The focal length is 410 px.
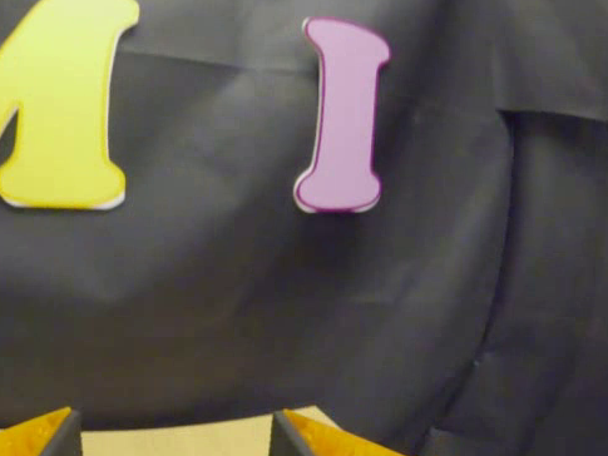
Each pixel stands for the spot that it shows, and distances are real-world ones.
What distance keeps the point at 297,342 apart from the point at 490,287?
17.14 inches

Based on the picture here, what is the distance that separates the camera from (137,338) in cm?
43.4

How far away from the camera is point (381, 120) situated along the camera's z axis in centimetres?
58.3

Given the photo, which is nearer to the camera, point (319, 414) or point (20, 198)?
point (20, 198)

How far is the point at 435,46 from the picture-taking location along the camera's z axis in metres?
0.650

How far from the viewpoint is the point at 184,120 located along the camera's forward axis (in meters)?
0.440

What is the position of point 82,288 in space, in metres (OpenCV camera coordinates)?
(-0.240, 0.077, 0.387)

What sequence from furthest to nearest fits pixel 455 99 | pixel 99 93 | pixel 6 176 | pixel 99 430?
pixel 455 99 > pixel 99 430 > pixel 99 93 > pixel 6 176

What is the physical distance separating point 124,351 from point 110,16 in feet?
1.558

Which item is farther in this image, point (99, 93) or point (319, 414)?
point (319, 414)

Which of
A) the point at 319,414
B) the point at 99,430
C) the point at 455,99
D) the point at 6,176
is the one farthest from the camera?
the point at 455,99

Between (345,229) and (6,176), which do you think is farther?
(345,229)

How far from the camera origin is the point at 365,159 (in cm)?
56.3

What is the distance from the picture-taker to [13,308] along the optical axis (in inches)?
13.61

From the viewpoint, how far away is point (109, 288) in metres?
0.404

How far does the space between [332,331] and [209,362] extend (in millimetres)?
197

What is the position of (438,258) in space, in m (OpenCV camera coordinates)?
(0.239, 0.057, 0.678)

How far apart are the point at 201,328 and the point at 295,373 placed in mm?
192

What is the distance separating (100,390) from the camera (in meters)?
0.422

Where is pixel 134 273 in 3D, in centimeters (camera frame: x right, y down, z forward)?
(-18.8, 5.9, 41.8)

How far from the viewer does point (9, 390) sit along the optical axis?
353 millimetres

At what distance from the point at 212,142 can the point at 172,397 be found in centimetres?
38.5

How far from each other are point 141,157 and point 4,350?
307mm
